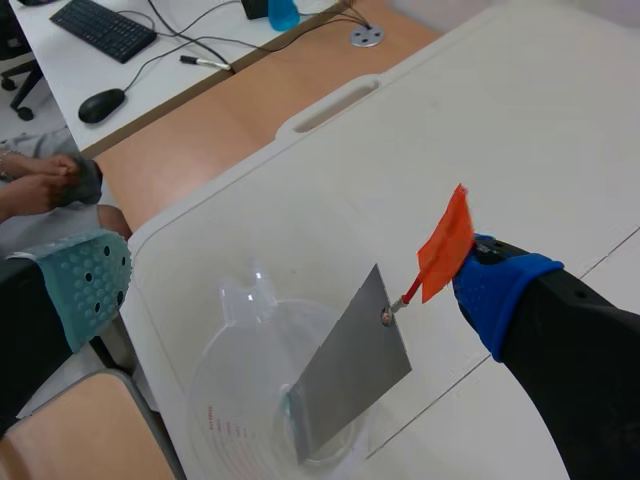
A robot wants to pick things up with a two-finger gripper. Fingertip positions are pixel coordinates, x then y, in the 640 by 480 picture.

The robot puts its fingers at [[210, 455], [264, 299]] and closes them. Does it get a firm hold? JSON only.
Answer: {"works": true}

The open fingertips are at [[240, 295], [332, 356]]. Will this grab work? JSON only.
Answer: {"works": false, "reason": "blocked"}

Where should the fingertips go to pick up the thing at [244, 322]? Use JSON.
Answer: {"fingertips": [[207, 454], [263, 299]]}

